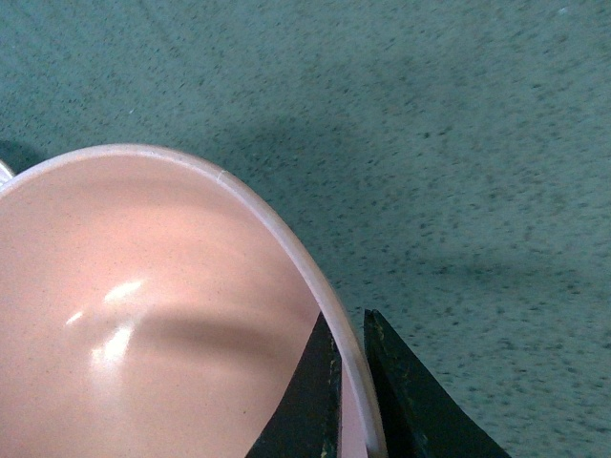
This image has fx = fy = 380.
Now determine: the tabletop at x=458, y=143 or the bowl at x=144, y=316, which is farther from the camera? The tabletop
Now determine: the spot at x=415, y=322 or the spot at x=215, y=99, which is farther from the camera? The spot at x=215, y=99
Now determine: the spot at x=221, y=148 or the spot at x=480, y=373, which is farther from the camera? The spot at x=221, y=148
